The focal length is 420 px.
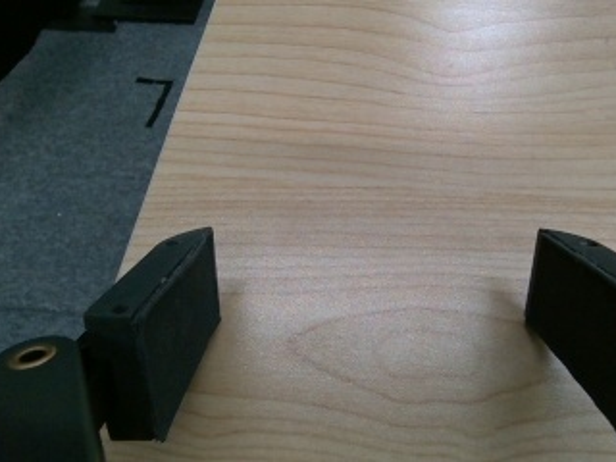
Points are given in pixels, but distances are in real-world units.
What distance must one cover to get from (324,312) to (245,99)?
0.077 meters

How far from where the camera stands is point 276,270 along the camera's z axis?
10.9 centimetres

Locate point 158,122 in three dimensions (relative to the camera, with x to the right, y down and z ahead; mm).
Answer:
(-359, -263, 1036)

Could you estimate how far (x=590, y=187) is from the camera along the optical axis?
11.5cm

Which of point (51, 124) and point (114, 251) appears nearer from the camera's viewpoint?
point (114, 251)

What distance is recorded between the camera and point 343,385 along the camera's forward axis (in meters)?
0.094

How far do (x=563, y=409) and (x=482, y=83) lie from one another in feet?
0.336

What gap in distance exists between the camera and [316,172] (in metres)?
0.123

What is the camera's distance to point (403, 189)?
0.390 feet

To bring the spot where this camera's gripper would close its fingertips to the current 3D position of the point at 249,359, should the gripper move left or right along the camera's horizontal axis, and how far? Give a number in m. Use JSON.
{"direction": "left", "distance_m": 0.031}

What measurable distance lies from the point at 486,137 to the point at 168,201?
0.097 meters

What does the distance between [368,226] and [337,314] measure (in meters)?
0.026

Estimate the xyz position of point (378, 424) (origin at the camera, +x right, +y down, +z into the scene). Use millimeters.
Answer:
(15, 42, 90)

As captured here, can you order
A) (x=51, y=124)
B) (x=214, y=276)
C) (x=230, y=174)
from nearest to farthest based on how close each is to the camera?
(x=214, y=276)
(x=230, y=174)
(x=51, y=124)

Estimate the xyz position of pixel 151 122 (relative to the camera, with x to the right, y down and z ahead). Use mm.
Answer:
(-377, -263, 1037)

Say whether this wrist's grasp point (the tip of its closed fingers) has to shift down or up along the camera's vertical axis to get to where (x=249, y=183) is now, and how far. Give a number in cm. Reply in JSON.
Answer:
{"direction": "up", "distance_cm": 2.1}

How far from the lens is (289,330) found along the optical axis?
0.101m

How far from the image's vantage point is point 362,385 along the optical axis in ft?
0.308

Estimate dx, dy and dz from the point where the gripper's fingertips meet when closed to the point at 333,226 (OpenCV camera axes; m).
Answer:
(-0.010, -0.009, 0.002)

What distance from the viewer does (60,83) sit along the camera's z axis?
112.5 cm

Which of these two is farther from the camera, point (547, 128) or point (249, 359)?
point (547, 128)

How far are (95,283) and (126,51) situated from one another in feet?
2.269

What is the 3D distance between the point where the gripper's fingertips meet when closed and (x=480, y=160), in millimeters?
46

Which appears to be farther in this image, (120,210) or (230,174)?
(120,210)

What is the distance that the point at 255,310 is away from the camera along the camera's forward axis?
0.341 ft

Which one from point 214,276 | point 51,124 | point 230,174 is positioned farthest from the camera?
point 51,124

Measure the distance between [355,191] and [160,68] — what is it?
1.164 metres
